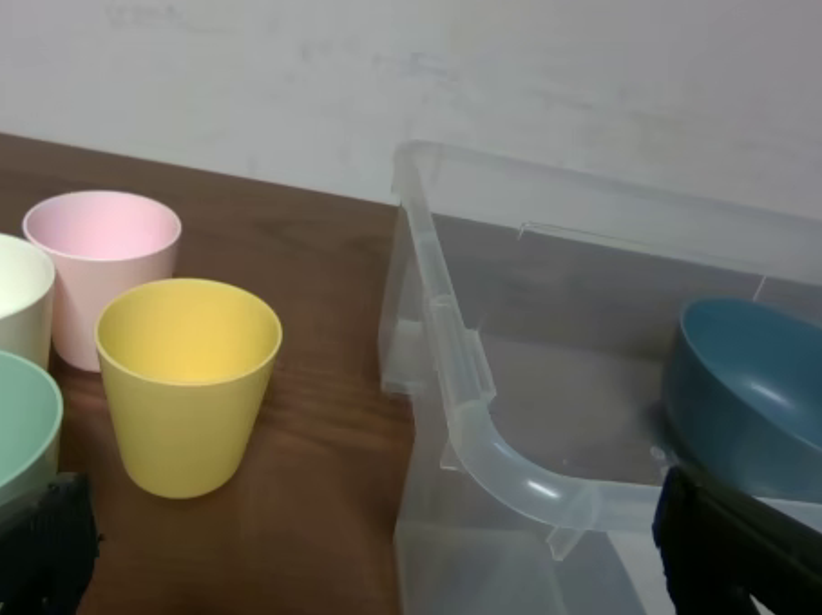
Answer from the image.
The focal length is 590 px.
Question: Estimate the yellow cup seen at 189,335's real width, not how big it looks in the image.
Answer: 71 mm

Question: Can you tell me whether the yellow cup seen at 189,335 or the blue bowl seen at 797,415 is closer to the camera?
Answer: the yellow cup

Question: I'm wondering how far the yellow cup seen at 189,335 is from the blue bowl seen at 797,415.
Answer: 405 mm

